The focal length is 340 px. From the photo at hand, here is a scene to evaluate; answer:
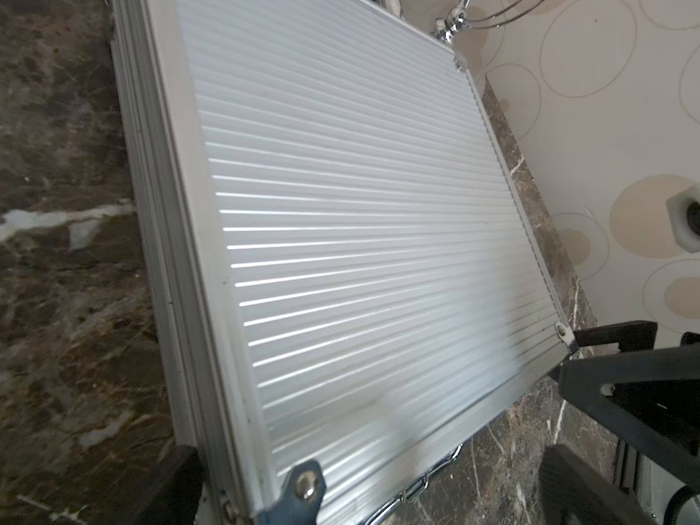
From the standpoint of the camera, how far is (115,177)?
14.8cm

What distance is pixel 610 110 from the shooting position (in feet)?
1.385

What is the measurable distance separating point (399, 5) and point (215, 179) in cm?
28.6

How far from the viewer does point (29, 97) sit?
0.139 metres

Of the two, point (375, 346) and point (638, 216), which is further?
point (638, 216)

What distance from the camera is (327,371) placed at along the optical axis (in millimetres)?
104

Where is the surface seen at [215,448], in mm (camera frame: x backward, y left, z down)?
(-87, 34, 44)

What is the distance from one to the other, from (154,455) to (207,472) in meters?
0.051

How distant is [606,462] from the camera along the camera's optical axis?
347 millimetres

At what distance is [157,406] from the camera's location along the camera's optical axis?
0.437 ft

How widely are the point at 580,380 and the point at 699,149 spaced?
42.8 centimetres

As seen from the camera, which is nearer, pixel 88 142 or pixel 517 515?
pixel 88 142

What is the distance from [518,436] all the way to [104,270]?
0.963 feet

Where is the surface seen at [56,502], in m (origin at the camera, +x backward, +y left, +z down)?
(-0.111, 0.092, 0.071)

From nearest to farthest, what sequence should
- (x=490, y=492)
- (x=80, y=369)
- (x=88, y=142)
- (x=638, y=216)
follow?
(x=80, y=369) → (x=88, y=142) → (x=490, y=492) → (x=638, y=216)

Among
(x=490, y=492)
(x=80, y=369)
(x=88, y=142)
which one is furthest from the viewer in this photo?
(x=490, y=492)

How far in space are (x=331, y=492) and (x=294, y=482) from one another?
0.049 feet

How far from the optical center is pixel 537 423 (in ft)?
0.940

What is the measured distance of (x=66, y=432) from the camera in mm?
117

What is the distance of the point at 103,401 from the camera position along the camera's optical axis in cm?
12.5

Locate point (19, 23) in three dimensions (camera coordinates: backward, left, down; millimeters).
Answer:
(-145, 131, -89)

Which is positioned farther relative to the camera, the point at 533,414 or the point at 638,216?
the point at 638,216

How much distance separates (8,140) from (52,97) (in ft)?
0.078
